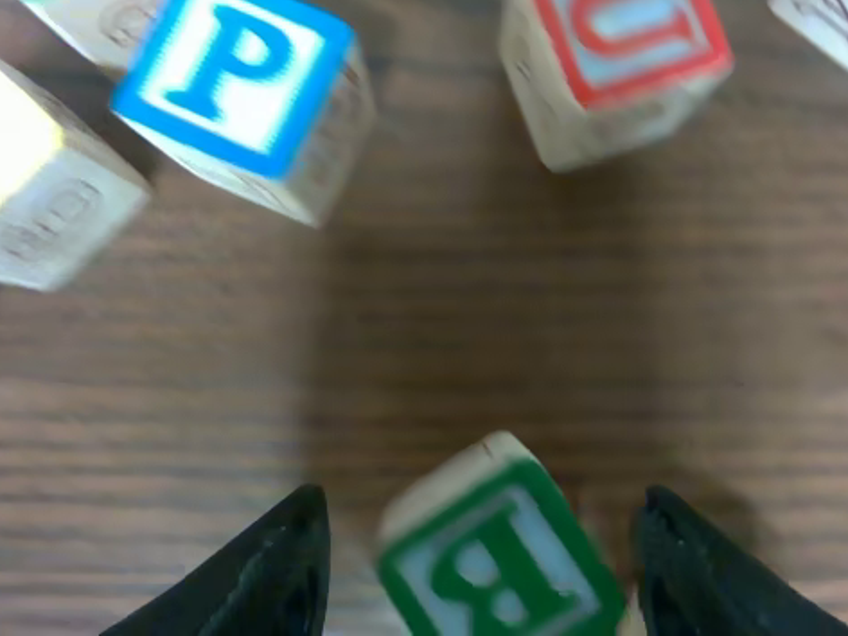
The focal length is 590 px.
Seen from the camera, in which direction would pushing the green block seen at 494,572 sideways first bring it nearer to the pale block seen at 18,193: left or right? left
Looking from the bottom of the picture upward, is the pale block seen at 18,193 seen later than the green block seen at 494,572? yes
To bring the pale block seen at 18,193 to the middle of the view, should the image content be dragged right or left? right
